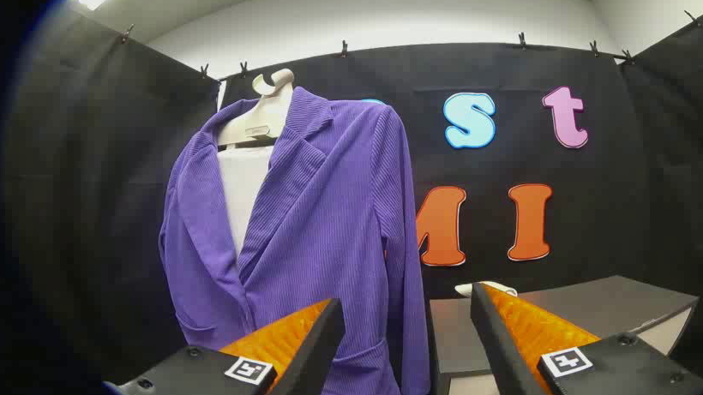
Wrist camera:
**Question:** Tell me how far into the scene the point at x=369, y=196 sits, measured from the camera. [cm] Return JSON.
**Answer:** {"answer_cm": 34.3}

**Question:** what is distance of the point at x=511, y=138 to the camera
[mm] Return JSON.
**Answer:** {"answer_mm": 847}

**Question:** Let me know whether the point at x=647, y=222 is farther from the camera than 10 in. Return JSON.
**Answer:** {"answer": true}

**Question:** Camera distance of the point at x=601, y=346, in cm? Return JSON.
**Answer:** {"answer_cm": 5.0}

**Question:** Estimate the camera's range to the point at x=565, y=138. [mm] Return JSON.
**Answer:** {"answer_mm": 775}

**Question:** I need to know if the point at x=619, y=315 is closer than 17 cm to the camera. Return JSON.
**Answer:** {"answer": false}

